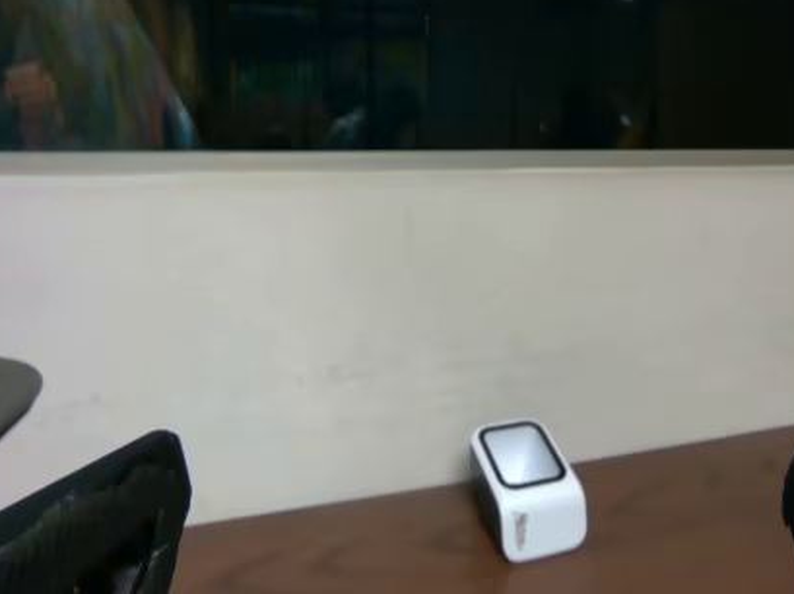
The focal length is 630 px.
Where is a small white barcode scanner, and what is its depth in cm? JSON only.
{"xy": [530, 497], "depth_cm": 58.7}
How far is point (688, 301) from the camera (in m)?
0.788
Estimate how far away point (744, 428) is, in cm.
84.6
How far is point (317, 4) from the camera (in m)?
0.642
